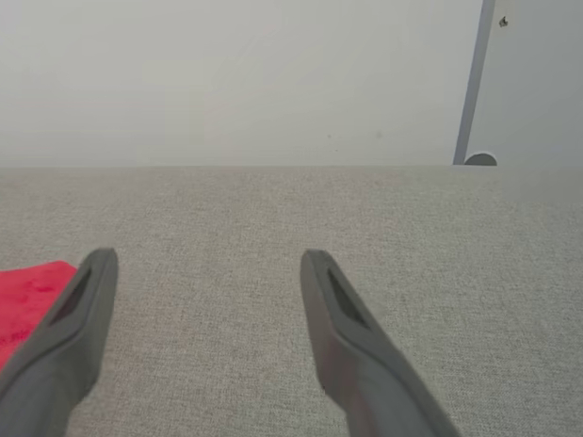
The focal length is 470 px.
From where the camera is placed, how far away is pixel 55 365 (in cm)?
7.1

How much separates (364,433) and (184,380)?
0.19 meters

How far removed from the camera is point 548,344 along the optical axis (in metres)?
0.28

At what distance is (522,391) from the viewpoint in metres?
0.26

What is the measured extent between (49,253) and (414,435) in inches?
12.62

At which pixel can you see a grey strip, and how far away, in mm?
(485, 33), 607 mm

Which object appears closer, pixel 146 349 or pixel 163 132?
pixel 146 349

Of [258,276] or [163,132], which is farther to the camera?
[163,132]

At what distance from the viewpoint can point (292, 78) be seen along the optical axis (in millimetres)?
611

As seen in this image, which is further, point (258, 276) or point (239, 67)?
point (239, 67)

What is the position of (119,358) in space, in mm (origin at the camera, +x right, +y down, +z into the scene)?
(-96, 79, 257)

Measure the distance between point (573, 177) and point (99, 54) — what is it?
1.782ft

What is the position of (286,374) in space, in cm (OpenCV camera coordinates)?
(-0.3, 8.2, 25.6)

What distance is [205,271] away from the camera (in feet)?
1.03

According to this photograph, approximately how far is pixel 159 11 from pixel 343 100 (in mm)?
266

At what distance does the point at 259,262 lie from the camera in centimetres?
32.5

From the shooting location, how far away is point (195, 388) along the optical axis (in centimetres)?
24.6

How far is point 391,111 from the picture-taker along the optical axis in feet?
2.11
